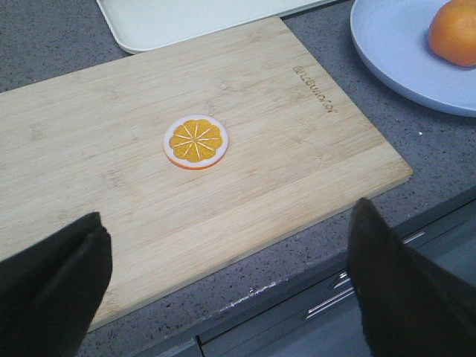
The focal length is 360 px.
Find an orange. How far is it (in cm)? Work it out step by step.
Location: (195, 140)
Edge pixels: (163, 141), (227, 141)
Apparent span = 227 - 163 = 64 px
True span ~ 5.6 cm
Distance from the camera = focal length * true span / apparent span = 360 * 5.6 / 64 = 31.5 cm
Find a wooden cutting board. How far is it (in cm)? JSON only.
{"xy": [82, 152], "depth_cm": 31.1}
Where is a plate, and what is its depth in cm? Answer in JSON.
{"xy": [389, 29], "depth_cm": 42.7}
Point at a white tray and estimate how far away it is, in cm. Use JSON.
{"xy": [143, 25], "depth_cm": 42.9}
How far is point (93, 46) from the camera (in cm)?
40.7
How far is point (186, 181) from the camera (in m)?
0.30
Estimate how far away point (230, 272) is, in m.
0.28
